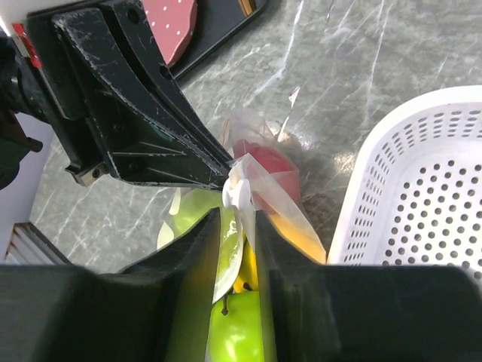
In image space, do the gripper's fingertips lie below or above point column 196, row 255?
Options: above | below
above
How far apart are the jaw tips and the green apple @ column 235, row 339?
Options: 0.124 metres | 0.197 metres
0.124 metres
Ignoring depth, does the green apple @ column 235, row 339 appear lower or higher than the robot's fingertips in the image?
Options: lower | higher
lower
